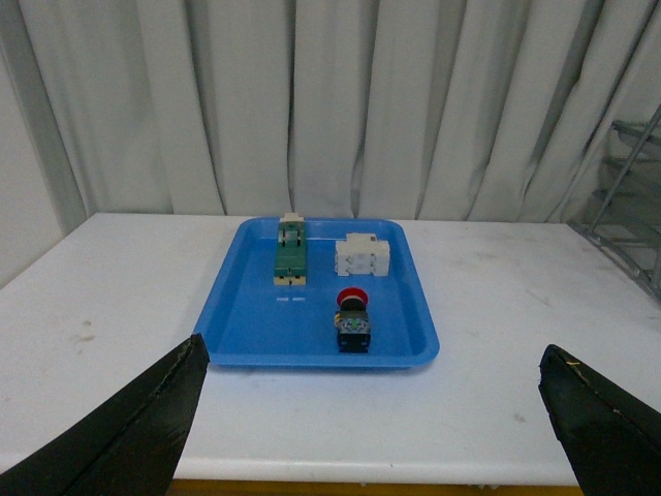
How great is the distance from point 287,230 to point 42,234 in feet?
1.280

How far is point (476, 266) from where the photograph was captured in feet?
2.069

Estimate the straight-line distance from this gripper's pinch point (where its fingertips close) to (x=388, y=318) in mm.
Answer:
423

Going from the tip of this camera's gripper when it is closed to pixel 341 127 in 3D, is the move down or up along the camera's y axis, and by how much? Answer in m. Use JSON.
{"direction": "up", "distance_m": 0.218}

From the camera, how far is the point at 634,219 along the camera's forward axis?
2.077 ft

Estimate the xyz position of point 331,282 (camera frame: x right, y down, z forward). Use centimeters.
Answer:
(0.2, 4.0, 58.3)

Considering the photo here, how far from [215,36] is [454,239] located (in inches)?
19.05

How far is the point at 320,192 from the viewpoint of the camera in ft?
2.360

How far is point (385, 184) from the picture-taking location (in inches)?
27.69

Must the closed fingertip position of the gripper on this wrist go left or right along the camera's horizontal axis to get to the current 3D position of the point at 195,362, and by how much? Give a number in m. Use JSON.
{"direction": "left", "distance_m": 0.040}

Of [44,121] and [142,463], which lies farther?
[44,121]

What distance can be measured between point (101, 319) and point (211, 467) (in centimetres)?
26.0

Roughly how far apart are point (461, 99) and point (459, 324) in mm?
339

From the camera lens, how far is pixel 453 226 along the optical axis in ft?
2.437

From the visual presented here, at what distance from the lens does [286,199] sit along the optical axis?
2.387ft

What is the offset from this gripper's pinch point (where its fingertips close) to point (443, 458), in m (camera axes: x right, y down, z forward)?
(0.091, 0.157, 0.257)

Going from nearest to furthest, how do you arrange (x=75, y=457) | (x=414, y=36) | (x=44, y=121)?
(x=75, y=457) < (x=414, y=36) < (x=44, y=121)

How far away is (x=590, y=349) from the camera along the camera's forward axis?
47.9cm

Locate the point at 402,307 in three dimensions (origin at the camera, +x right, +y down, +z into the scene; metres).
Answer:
(0.093, 0.069, 0.533)

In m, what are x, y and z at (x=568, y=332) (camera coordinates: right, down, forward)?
(0.295, 0.097, 0.505)

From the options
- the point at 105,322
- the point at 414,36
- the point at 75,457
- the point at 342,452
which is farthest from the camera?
the point at 414,36

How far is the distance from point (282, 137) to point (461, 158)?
29.5 centimetres

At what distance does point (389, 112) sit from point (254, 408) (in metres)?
0.461

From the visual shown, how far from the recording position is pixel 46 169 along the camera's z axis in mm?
649

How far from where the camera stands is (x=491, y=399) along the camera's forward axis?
0.414m
